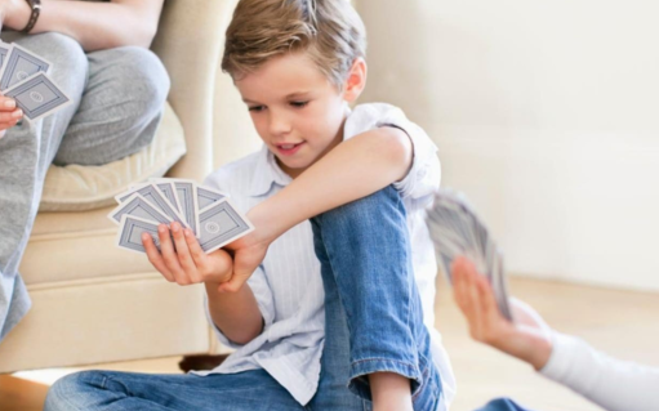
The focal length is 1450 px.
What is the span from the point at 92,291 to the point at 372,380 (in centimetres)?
60

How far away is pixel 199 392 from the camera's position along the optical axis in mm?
2073

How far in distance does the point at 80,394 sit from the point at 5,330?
242mm

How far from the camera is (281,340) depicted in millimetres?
2118

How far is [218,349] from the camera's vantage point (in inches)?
99.7

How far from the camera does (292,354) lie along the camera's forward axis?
2092mm

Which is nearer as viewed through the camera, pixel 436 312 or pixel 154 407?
pixel 154 407

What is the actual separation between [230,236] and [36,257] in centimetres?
55

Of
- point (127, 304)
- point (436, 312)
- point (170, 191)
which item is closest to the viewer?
point (170, 191)

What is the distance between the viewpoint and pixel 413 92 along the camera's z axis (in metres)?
4.56

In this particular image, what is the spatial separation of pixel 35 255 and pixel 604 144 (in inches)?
80.1

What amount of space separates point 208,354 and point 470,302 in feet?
4.08

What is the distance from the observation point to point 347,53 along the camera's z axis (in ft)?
6.74

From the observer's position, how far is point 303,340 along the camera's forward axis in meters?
2.10

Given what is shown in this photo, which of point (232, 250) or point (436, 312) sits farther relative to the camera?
point (436, 312)

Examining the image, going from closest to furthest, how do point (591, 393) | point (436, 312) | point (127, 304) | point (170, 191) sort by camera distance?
point (591, 393), point (170, 191), point (127, 304), point (436, 312)

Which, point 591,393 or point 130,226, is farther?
point 130,226

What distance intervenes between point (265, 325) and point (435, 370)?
0.86 ft

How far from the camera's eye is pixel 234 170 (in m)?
2.16

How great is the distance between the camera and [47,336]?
234 centimetres

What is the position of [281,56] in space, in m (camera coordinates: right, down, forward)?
(-0.07, -0.20, 1.98)

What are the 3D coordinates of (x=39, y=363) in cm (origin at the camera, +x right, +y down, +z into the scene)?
(-47, 26, 236)

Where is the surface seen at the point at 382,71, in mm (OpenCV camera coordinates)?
(169, -430, 4651)
